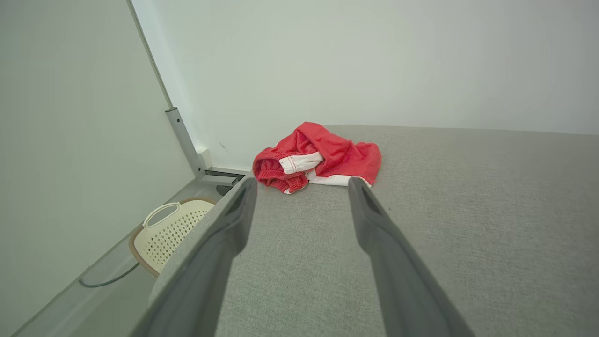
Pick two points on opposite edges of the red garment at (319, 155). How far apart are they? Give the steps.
Real span ≈ 20.1 cm
Edges: (254, 161), (379, 150)
Apparent span = √((379 − 254)² + (161 − 150)²) = 125 px
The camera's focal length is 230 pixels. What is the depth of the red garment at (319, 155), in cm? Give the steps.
Distance from the camera = focal length × real span / apparent span = 230 × 20.1 / 125 = 37.0 cm
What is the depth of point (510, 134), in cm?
39.5
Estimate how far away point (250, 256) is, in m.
0.272
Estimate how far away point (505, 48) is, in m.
0.490
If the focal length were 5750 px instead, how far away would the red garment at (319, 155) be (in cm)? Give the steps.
Distance from the camera = focal length × real span / apparent span = 5750 × 20.1 / 125 = 924.6 cm
